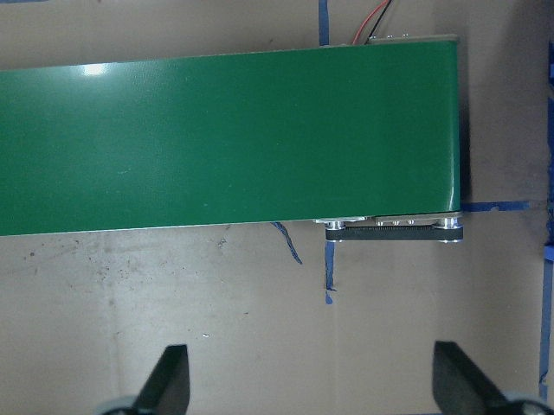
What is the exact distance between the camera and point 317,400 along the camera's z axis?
18.11 inches

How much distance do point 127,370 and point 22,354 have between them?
0.12m

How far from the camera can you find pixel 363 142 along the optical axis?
0.36 m

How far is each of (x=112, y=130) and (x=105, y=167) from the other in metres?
0.03

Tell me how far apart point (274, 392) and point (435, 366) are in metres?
0.36

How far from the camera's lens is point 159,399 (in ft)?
0.37

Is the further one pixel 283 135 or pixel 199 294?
pixel 199 294

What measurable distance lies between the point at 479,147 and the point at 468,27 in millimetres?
125

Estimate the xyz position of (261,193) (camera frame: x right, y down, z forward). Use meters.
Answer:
(-0.015, -0.013, 0.363)

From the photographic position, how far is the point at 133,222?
367 millimetres

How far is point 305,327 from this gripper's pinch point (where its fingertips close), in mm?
302

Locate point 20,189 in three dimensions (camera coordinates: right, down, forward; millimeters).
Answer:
(-237, -16, 368)

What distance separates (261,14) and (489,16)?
0.23 metres

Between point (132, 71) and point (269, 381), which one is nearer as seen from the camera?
point (132, 71)

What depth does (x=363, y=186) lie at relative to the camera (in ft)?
1.19

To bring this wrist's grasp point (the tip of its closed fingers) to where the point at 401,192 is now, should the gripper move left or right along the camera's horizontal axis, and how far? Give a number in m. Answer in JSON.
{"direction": "right", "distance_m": 0.098}

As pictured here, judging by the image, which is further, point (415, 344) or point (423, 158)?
point (415, 344)

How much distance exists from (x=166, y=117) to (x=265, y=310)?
0.23 meters

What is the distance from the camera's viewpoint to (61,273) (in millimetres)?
450

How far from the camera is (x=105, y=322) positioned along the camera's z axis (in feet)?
1.49

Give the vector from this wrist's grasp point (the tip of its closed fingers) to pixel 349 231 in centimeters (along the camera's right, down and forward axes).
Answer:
(5.5, -3.5, 22.0)

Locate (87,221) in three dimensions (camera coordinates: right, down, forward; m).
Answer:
(-0.175, 0.013, 0.368)

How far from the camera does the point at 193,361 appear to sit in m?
0.46

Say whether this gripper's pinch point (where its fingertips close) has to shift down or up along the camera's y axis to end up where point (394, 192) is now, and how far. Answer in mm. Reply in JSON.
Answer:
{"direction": "up", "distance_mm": 71}

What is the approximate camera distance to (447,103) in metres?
0.35
